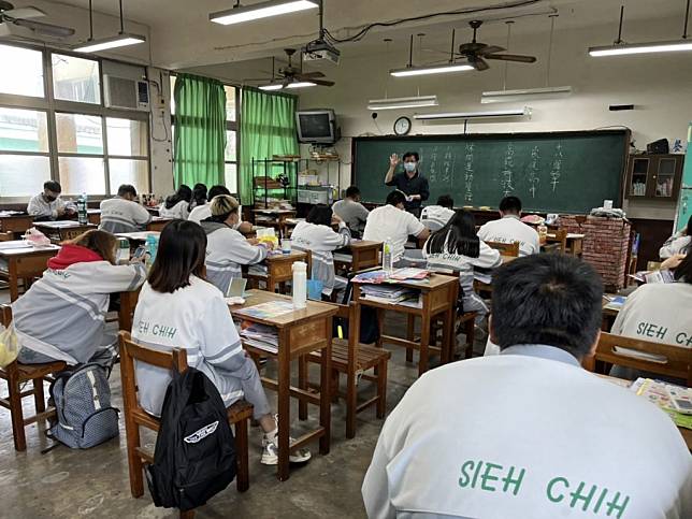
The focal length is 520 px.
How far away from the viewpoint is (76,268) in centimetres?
266

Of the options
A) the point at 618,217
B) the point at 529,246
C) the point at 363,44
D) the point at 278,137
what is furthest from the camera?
the point at 278,137

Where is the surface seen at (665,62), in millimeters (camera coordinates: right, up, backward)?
(4626, 2845, -7574)

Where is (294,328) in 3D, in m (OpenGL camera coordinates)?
(-0.23, -0.31, -2.37)

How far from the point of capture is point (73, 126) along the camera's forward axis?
784 cm

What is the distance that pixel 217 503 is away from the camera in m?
2.28

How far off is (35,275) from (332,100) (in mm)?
7650

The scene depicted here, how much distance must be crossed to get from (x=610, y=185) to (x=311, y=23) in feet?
16.4

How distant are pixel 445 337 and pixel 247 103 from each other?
26.3 ft

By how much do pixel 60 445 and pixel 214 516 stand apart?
1.07 meters

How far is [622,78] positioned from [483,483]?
8625 millimetres

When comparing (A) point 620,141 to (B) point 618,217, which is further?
(A) point 620,141

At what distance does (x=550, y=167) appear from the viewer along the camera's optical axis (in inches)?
331

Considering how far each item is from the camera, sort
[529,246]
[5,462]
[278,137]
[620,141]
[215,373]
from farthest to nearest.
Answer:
[278,137] > [620,141] > [529,246] > [5,462] > [215,373]

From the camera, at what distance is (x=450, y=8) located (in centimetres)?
545

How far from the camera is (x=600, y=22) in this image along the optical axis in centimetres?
774

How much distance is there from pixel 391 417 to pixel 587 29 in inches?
346

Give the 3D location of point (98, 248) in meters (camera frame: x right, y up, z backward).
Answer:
(-1.33, 0.06, -2.80)

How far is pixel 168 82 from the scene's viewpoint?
28.9ft

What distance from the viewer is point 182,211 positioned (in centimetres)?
700

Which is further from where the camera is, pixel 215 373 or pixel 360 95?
pixel 360 95

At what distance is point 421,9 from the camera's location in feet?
18.6

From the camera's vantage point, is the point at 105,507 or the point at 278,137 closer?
the point at 105,507
